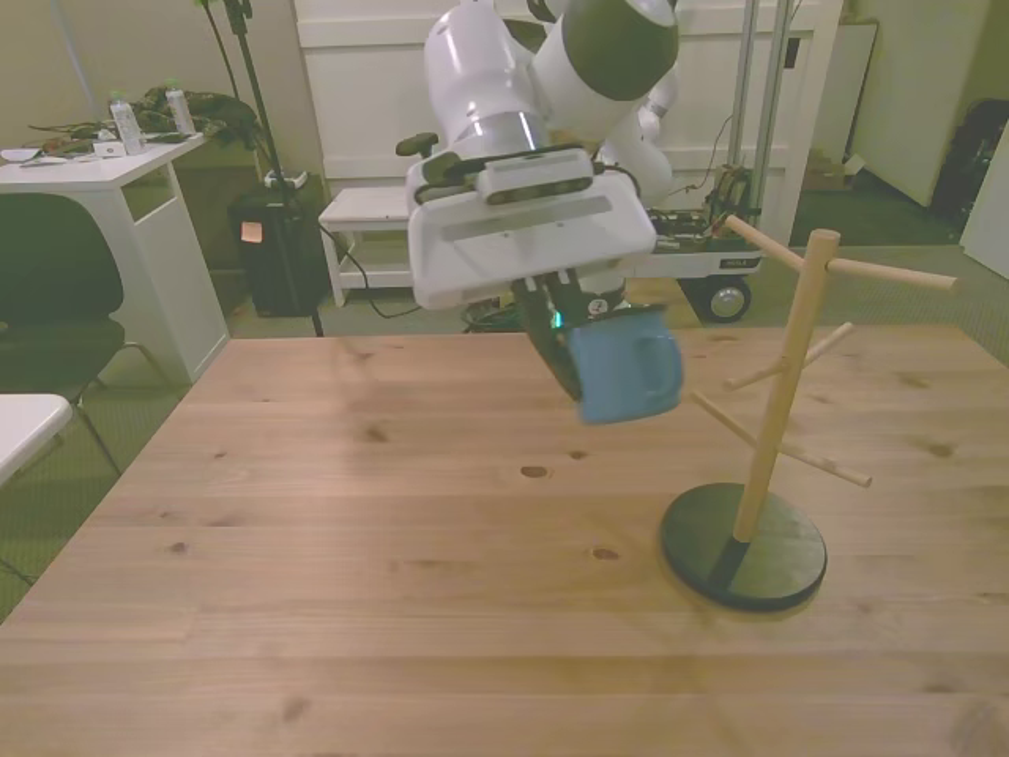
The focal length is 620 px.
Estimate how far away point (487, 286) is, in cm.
50.5
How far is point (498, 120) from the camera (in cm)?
48.7
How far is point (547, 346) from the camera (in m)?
0.472
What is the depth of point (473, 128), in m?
0.491
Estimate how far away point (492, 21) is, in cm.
52.3
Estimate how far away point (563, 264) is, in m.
0.494
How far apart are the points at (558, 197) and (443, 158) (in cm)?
9.7
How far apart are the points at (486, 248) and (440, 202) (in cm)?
5.0
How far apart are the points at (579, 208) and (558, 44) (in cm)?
13.6
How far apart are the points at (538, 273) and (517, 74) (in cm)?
17.0
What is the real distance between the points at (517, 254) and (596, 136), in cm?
16.1
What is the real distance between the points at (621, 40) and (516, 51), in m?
0.097
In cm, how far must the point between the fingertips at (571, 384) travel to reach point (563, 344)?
3.1
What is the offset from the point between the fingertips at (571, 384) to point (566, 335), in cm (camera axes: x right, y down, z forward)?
-0.4, -3.7, -0.1
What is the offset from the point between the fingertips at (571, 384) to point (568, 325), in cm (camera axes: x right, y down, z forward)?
-0.2, -4.5, 0.2
